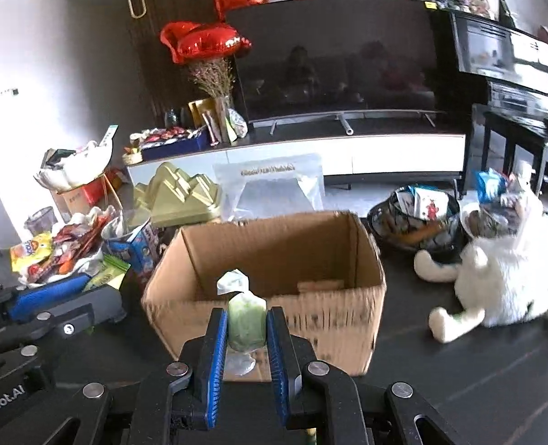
### Find the distance between the surface at (49, 299) and the camera.
11.5 centimetres

### Tell me whether the surface at (401, 327) is closer to the camera than the surface at (197, 21). Write 1 for yes and 0 for no.
1

### How far back from the lens is the surface at (325, 309)?
23.0 centimetres

### Of the two, the surface at (87, 221) and the surface at (210, 270), which is closest to the camera?
the surface at (210, 270)

### Distance of the surface at (146, 198) from the lens?
52.6 centimetres

